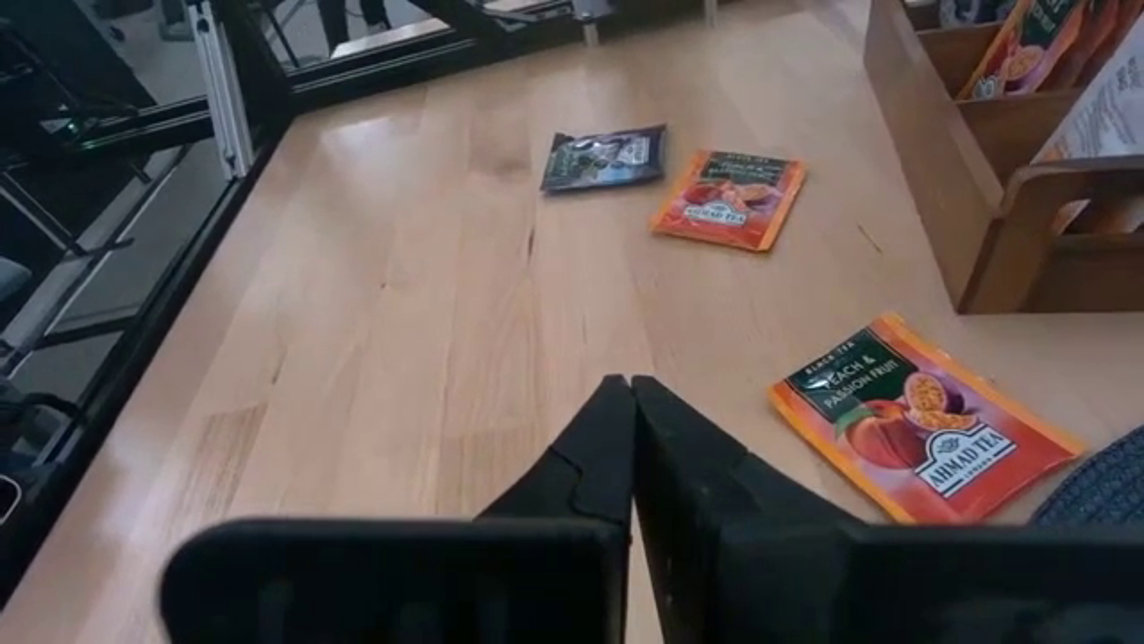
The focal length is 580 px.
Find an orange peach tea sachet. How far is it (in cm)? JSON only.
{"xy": [737, 188], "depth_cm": 31.4}
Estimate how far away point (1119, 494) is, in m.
0.173
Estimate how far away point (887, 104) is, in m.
0.329
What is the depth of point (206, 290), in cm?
36.7
